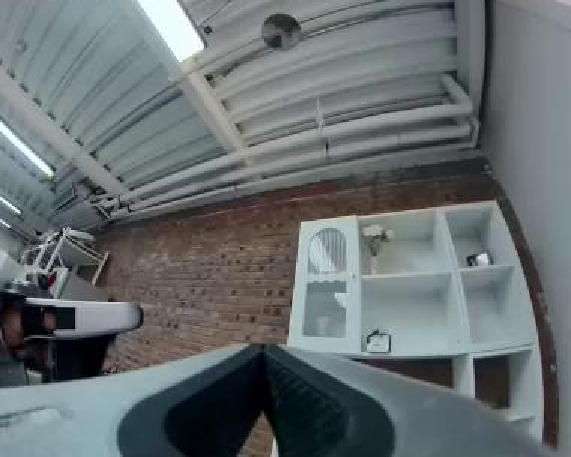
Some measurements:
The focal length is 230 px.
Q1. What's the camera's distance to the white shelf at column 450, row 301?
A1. 0.91 metres.

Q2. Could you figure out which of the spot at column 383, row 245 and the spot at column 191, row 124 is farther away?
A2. It's the spot at column 191, row 124.

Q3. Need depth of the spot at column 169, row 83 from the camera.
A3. Somewhere near 1.65 metres.

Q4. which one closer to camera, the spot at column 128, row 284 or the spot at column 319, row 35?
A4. That would be the spot at column 319, row 35.

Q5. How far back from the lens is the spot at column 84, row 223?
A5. Its depth is about 3.23 metres.

